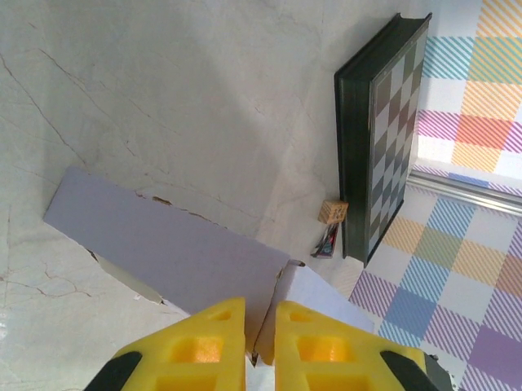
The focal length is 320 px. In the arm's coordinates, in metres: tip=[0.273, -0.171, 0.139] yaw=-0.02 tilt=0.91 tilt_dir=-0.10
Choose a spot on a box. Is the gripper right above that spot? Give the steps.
Box: pixel (180, 260)
Spot straight below the gripper: (86, 208)
Gap right in the picture ~ 0.005 m
Gap up in the picture ~ -0.003 m
Picture right, in the arm's axes = (cos(yaw), sin(yaw)) = (cos(-0.02), sin(-0.02)) = (1.000, -0.020)
Picture up, in the arm's axes = (-sin(yaw), cos(yaw)) = (0.020, 1.000)
Move = gap right * picture right + gap up * picture up = 0.005 * (1.000, -0.020) + (-0.003) * (0.020, 1.000) = (0.005, -0.003) m
Target = tip + move = (0.273, -0.171) + (0.005, -0.003) = (0.278, -0.174) m
Length of the move = sqrt(0.005**2 + (-0.003)**2) = 0.006 m
Lined up (within 0.02 m)? 0.006 < 0.02, so yes
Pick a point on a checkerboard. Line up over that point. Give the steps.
Checkerboard: pixel (395, 91)
Spot straight below the gripper: (86, 208)
Gap right in the picture ~ 0.377 m
Gap up in the picture ~ -0.006 m, ignoring height (the point only appears above the landing spot because of the viewpoint)
Picture right, in the arm's axes = (cos(yaw), sin(yaw)) = (cos(-0.02), sin(-0.02)) = (1.000, -0.020)
Picture up, in the arm's axes = (-sin(yaw), cos(yaw)) = (0.020, 1.000)
Move = gap right * picture right + gap up * picture up = 0.377 * (1.000, -0.020) + (-0.006) * (0.020, 1.000) = (0.377, -0.014) m
Target = tip + move = (0.273, -0.171) + (0.377, -0.014) = (0.650, -0.185) m
Length of the move = sqrt(0.377**2 + (-0.014)**2) = 0.377 m
Lined up already (within 0.02 m)? 0.377 >= 0.02, so no
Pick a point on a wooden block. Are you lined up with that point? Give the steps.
Wooden block: pixel (334, 211)
Spot straight below the gripper: (86, 208)
Gap right in the picture ~ 0.305 m
Gap up in the picture ~ -0.157 m
Picture right, in the arm's axes = (cos(yaw), sin(yaw)) = (cos(-0.02), sin(-0.02)) = (1.000, -0.020)
Picture up, in the arm's axes = (-sin(yaw), cos(yaw)) = (0.020, 1.000)
Move = gap right * picture right + gap up * picture up = 0.305 * (1.000, -0.020) + (-0.157) * (0.020, 1.000) = (0.302, -0.163) m
Target = tip + move = (0.273, -0.171) + (0.302, -0.163) = (0.575, -0.334) m
Length of the move = sqrt(0.302**2 + (-0.163)**2) = 0.343 m
Lined up (within 0.02 m)? 0.343 >= 0.02, so no
